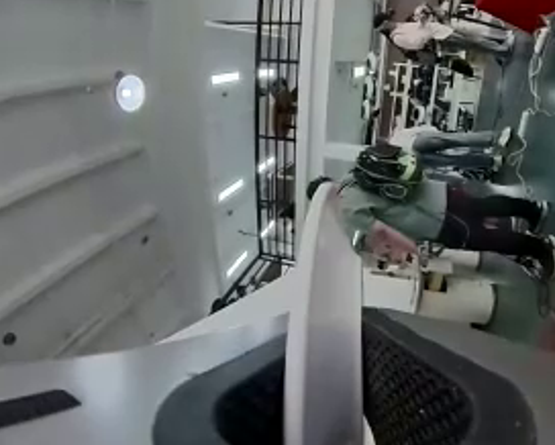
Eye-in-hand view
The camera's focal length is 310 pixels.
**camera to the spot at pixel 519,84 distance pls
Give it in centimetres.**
182.5 centimetres

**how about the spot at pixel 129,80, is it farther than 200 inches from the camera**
No

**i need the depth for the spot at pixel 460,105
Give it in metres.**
3.320 metres

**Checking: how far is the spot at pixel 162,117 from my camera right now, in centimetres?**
469.1 centimetres

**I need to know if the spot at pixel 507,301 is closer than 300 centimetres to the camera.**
Yes

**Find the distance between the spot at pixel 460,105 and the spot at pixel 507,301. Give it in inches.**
105.6 inches

